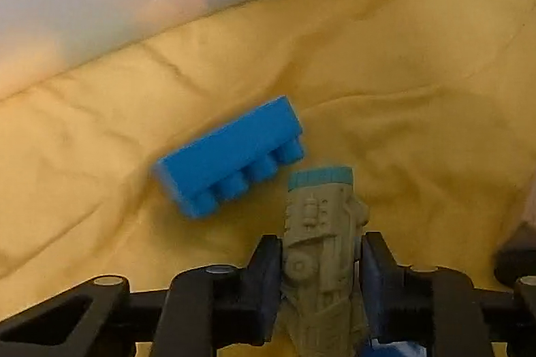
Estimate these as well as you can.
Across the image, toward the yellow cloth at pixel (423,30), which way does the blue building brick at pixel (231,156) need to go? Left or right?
right
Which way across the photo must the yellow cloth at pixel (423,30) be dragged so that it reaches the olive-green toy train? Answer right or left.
left
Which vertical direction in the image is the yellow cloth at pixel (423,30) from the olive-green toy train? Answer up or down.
up
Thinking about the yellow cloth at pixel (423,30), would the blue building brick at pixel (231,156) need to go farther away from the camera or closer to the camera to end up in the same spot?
farther
